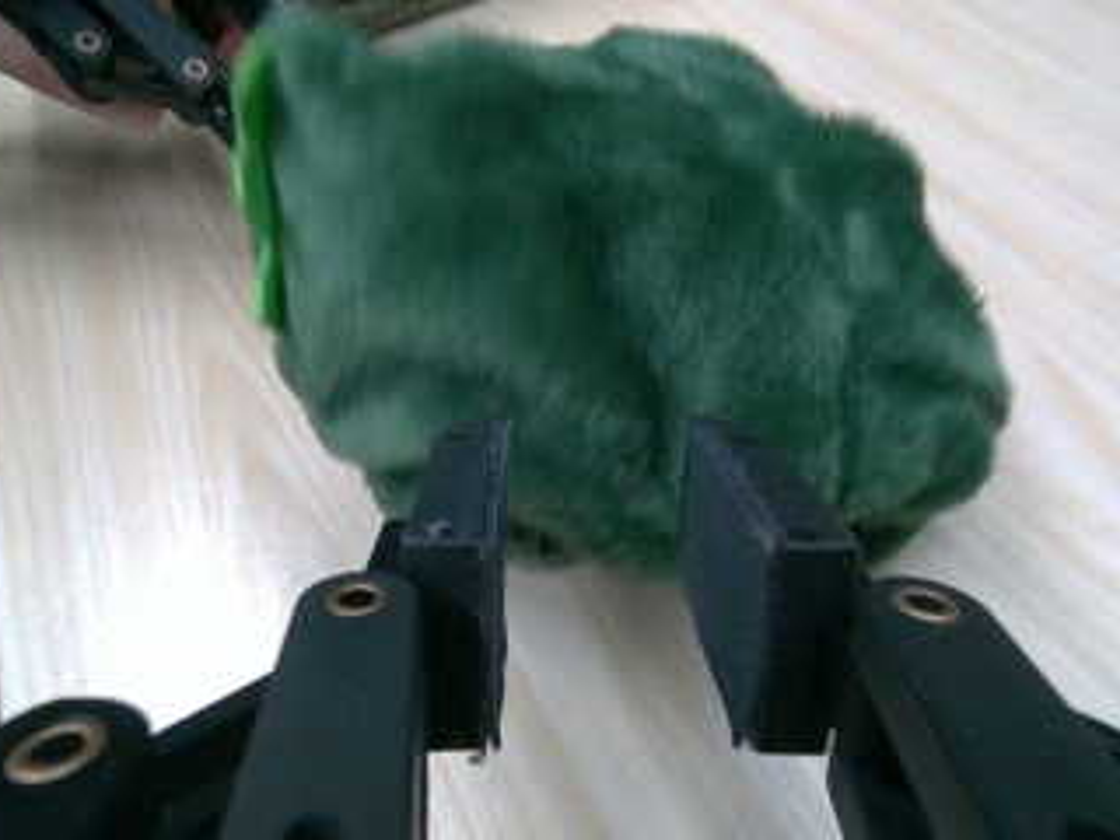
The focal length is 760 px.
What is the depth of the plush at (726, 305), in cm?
14.8
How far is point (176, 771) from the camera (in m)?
0.063
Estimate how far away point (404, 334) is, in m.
0.134
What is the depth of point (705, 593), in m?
0.093
